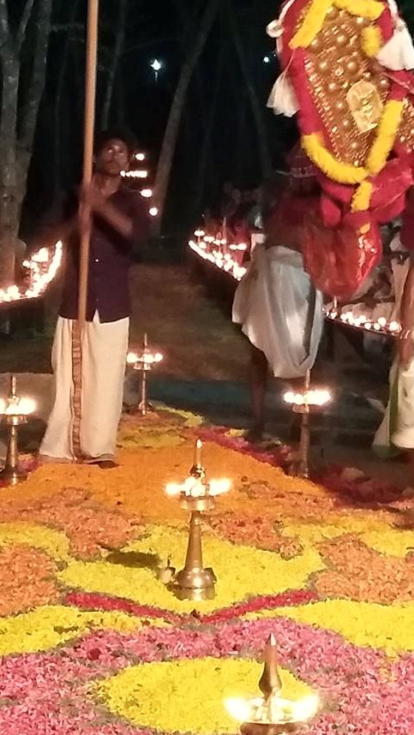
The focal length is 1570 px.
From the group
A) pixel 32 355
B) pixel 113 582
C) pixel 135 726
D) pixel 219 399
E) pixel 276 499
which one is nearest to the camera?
pixel 135 726

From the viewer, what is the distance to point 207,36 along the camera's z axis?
32113 millimetres

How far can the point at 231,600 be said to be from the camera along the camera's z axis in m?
7.08

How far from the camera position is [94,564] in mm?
7643

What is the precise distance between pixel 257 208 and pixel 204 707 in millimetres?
15870

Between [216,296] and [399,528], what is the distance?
1361cm

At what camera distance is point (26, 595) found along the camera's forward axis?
7.12 metres

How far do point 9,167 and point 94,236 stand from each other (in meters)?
9.13

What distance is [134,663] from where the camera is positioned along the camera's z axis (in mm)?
6282

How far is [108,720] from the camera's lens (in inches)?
226

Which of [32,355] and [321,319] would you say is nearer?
[321,319]

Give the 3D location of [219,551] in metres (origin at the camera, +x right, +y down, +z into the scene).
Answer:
(0.06, 0.90, 7.85)

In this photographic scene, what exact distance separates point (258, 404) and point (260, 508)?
6.02 ft

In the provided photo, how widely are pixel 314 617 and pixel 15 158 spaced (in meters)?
12.8

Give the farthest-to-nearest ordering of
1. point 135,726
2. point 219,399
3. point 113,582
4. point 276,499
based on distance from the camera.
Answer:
1. point 219,399
2. point 276,499
3. point 113,582
4. point 135,726

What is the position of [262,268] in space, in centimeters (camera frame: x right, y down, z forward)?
(36, -65, 1025)

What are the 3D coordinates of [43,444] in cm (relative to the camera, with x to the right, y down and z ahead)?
(-99, 46, 970)

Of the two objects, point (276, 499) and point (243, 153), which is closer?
point (276, 499)

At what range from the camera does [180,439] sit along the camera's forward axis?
10484mm

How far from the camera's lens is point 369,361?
47.8 ft

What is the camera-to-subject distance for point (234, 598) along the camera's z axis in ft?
23.4

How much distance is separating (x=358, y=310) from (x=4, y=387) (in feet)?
11.8

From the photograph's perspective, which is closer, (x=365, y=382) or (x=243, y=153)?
(x=365, y=382)
